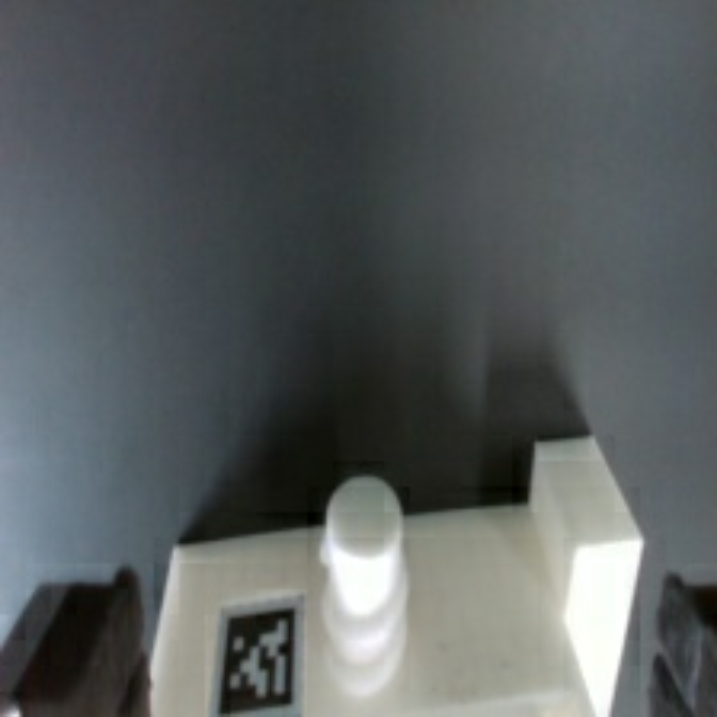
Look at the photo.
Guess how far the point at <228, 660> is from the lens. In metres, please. The camera is separated from the point at <228, 660> by 0.143 m.
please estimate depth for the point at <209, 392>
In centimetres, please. The depth of the point at <209, 392> is 15.4 cm.
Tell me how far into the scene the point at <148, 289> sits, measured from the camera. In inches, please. The camera is separated from the point at <148, 289> by 5.6 in.
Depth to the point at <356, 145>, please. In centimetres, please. From the viewpoint of this photo, the point at <356, 145> is 13.8 cm away.
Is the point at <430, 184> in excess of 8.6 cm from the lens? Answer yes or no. yes
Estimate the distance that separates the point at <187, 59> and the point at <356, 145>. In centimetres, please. The segment joining the point at <187, 59> and the point at <356, 145> has a length of 4.5 cm.
